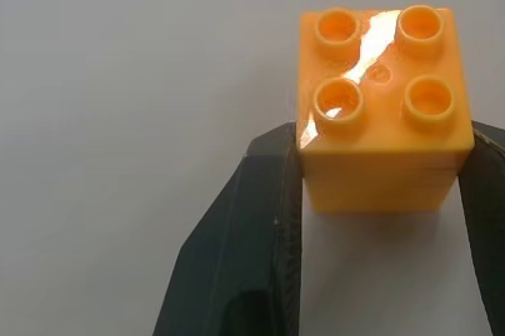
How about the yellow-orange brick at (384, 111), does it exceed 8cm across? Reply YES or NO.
NO.
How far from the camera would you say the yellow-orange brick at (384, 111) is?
Approximately 0.088m.
